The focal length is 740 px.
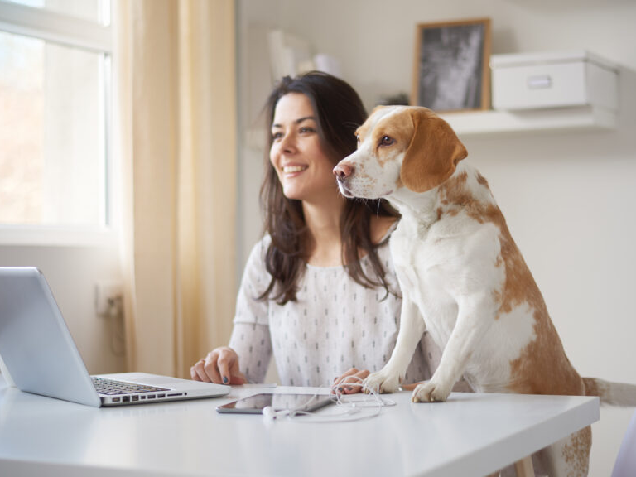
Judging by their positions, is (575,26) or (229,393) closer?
(229,393)

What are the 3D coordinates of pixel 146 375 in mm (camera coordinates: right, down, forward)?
(-312, 249, 1346)

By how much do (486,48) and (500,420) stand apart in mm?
1673

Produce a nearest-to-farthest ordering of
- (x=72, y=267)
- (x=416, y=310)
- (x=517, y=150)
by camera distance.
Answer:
(x=416, y=310) < (x=72, y=267) < (x=517, y=150)

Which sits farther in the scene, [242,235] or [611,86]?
[242,235]

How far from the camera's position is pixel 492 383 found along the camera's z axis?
3.39 ft

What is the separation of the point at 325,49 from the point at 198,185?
78cm

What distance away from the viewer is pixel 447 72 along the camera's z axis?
2316 mm

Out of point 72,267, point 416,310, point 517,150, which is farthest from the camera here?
point 517,150

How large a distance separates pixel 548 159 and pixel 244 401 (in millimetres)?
1620

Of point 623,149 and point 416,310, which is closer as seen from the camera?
point 416,310

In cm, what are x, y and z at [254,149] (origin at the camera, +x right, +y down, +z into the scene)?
(-22, -31, 260)

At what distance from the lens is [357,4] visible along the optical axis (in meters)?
2.64

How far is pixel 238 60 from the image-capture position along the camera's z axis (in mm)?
2590

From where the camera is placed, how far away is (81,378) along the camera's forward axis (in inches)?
39.8

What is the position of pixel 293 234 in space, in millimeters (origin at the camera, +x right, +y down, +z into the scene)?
(-55, -8, 1680)

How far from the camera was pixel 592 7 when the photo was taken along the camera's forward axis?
226 cm

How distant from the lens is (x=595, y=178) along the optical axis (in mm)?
2255

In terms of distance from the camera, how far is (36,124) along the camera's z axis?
2042 mm

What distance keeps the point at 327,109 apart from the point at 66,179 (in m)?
0.92

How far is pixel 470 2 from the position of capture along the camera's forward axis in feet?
7.93

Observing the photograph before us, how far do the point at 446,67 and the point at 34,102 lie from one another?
4.04ft

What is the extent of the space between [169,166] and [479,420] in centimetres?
150
